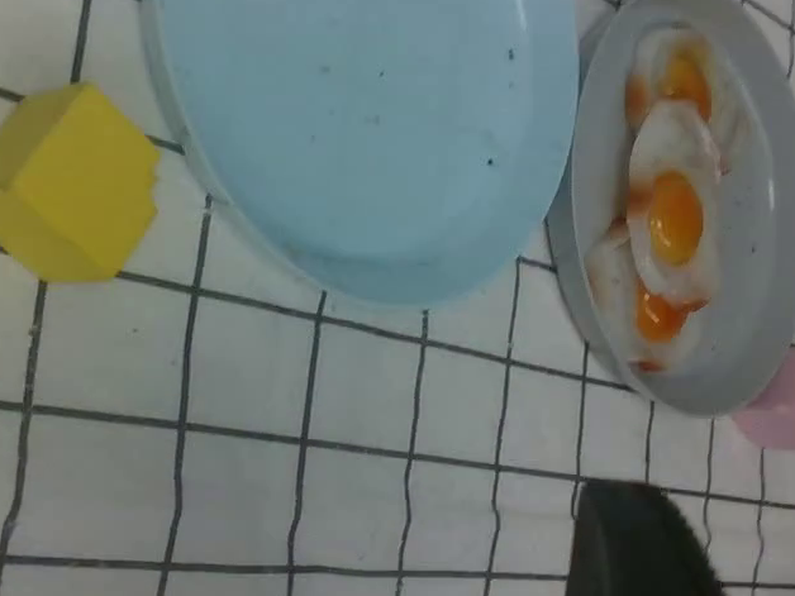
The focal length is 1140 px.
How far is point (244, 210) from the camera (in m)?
0.342
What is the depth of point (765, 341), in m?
0.529
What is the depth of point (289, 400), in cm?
35.5
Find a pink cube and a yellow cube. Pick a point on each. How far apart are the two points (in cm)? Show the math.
Pink cube: pixel (789, 404), depth ≈ 50.5 cm
Yellow cube: pixel (61, 181), depth ≈ 26.6 cm
Offset in the image plane ≈ 27.9 cm
Depth offset = 50.5 − 26.6 = 23.9 cm
Distance = √(offset in the image plane² + depth offset²) = √(27.9² + 23.9²) = 36.7 cm
